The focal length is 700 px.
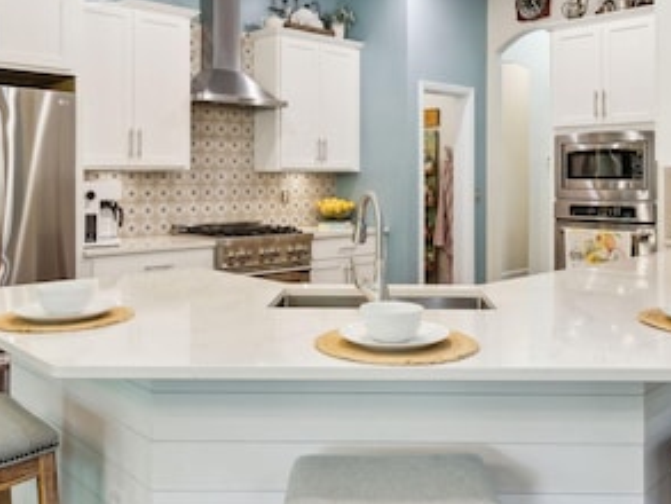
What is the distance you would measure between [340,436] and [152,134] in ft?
10.7

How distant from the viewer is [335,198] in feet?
19.5

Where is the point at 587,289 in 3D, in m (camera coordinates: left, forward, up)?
(-0.87, 2.37, -0.12)

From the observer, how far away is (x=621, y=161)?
4645 mm

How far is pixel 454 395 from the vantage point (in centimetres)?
172

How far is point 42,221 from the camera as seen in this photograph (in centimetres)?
375

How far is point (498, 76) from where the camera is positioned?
5.92 m

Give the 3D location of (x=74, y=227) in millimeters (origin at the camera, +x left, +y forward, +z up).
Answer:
(1412, 3899, 148)

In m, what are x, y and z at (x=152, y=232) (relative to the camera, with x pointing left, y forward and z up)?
(1.26, 4.94, 0.16)

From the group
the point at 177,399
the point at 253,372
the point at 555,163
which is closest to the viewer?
the point at 253,372

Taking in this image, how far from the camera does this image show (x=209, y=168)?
17.1 feet

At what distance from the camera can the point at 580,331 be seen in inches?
69.5

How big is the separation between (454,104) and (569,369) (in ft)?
15.8

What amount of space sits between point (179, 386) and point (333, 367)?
48 centimetres

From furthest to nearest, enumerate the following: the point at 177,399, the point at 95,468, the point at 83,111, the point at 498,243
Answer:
the point at 498,243 > the point at 83,111 > the point at 95,468 > the point at 177,399

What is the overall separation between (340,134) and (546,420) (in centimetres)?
409

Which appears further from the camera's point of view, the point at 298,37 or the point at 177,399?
the point at 298,37

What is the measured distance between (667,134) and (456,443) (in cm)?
222

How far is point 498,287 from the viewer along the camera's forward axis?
2.41 metres

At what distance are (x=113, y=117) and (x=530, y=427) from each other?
3.44 meters

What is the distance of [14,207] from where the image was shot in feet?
12.0

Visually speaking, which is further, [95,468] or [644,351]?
[95,468]
